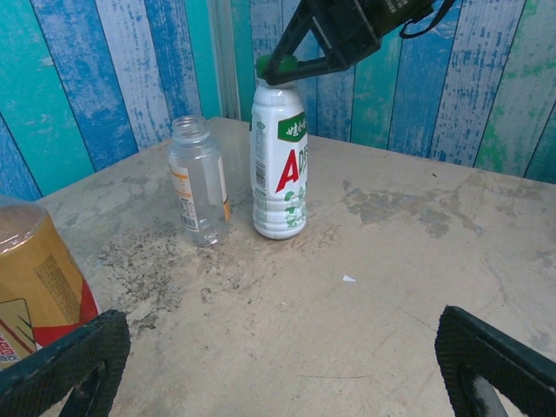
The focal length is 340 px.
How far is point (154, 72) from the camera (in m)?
0.65
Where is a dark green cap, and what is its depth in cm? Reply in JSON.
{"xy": [288, 64], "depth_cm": 31.6}
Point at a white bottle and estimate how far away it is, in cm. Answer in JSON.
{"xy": [279, 126], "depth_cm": 34.0}
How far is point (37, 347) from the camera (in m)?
0.24
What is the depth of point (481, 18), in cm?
51.2
